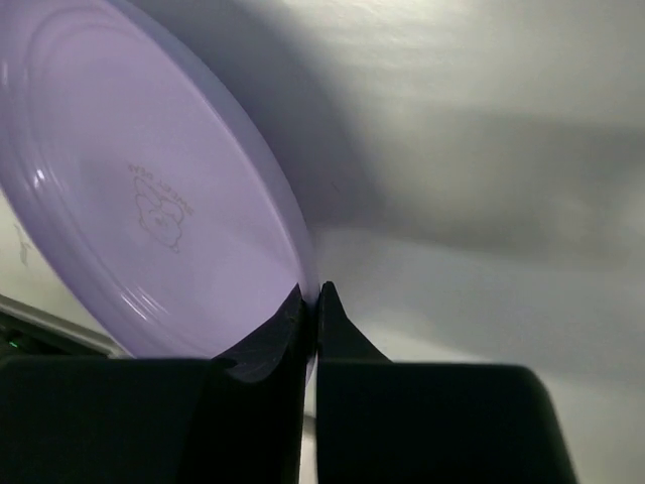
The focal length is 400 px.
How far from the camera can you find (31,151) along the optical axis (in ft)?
0.642

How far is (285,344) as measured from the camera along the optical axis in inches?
3.44

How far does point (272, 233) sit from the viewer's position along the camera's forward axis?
152 millimetres

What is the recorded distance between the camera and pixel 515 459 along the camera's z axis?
29 millimetres

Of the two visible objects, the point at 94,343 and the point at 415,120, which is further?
the point at 94,343

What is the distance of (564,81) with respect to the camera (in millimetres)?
108

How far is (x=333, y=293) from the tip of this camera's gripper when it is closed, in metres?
0.022

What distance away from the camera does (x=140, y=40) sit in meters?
0.132

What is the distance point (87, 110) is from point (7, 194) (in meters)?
0.080

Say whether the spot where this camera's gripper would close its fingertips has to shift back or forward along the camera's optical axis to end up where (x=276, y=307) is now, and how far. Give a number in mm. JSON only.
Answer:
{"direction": "forward", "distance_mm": 21}

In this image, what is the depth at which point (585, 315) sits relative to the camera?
143 mm

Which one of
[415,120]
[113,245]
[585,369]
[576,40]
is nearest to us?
[576,40]

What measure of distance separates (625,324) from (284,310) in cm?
12.1

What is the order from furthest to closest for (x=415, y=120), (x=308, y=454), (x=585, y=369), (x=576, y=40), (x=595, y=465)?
(x=595, y=465)
(x=585, y=369)
(x=415, y=120)
(x=576, y=40)
(x=308, y=454)

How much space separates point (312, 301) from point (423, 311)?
0.066 m

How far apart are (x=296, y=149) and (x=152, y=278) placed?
11.5cm

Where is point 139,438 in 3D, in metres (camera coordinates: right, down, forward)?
(-0.015, 0.015, 0.030)

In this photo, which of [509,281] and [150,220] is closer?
[509,281]

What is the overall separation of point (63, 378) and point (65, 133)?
0.621 feet

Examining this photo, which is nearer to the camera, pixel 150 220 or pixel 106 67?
pixel 106 67

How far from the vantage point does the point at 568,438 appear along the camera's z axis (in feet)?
0.583

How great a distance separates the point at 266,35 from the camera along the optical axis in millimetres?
132

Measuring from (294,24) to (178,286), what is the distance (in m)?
0.137

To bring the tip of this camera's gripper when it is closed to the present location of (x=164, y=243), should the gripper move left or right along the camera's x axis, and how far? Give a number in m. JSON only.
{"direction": "left", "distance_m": 0.075}

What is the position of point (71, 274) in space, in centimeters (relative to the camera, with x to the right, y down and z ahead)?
(-14.8, 2.0, 22.3)

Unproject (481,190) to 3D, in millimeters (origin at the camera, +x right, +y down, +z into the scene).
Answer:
(50, -17, 133)

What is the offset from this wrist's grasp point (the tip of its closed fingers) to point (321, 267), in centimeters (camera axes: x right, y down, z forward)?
(0.2, -0.6, 2.9)
